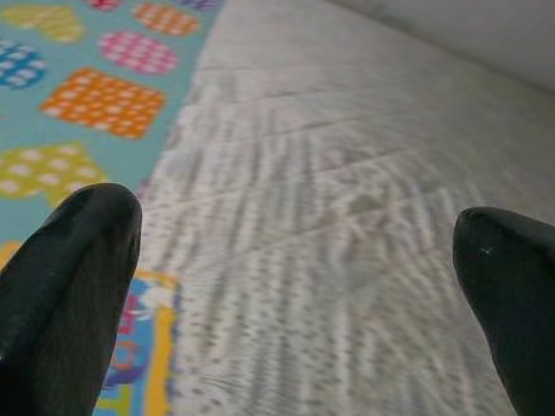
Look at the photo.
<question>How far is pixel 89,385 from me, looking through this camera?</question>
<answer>7.7 centimetres from the camera.</answer>
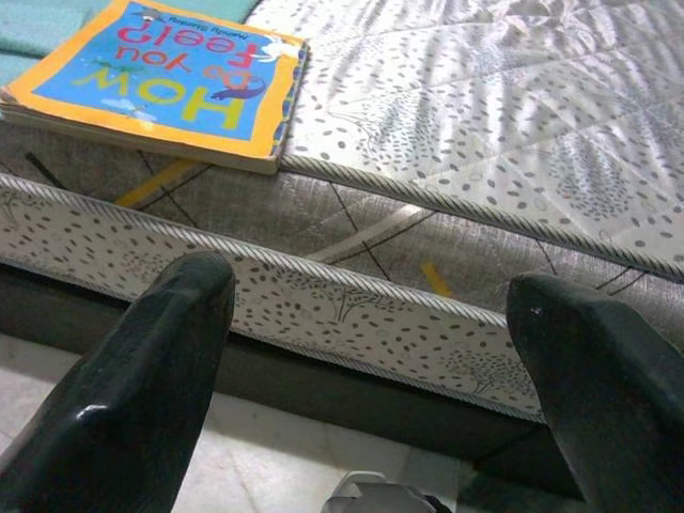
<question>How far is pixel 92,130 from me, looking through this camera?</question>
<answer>26.4 centimetres from the camera.</answer>
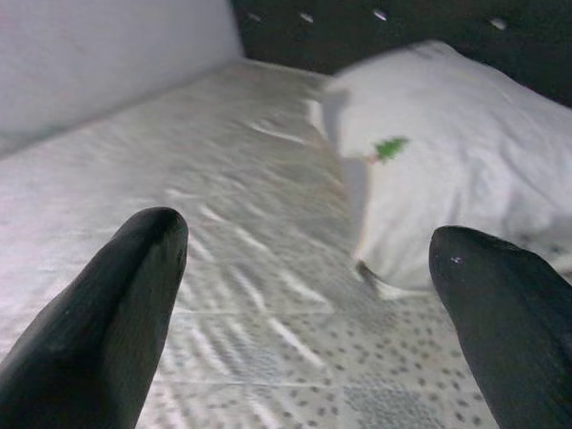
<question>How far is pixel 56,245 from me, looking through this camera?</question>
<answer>71.3 centimetres from the camera.</answer>
